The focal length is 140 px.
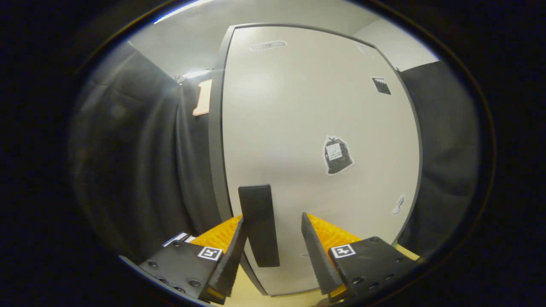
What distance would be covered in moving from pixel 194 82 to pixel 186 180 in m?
0.819

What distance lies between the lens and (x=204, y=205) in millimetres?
621

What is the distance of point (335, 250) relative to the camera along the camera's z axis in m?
0.064

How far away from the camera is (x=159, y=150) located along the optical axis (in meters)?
0.536

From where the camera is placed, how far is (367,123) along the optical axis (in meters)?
0.159

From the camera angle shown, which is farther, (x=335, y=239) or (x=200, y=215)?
(x=200, y=215)

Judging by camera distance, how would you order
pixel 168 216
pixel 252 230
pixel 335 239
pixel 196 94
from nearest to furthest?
1. pixel 335 239
2. pixel 252 230
3. pixel 168 216
4. pixel 196 94

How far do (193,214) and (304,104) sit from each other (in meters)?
0.782

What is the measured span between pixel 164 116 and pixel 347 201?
36.10 inches

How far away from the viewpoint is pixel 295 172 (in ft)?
0.497

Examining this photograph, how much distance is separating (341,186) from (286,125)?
107 mm

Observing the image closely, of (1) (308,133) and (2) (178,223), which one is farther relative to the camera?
(2) (178,223)

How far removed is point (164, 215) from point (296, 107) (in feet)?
2.612

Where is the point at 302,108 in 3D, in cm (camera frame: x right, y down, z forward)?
(3.0, -6.8, 15.2)

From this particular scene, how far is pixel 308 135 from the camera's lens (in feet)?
0.500

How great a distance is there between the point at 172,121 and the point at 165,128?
0.087 meters

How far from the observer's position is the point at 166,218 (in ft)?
1.585

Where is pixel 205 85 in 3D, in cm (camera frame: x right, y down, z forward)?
(-49.6, -59.4, 75.5)

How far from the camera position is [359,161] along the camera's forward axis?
158 millimetres

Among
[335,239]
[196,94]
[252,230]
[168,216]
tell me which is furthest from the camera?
[196,94]

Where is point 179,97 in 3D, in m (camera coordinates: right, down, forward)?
(-0.678, -0.489, 0.707)

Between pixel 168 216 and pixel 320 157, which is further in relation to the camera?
pixel 168 216

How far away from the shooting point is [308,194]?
0.152 meters
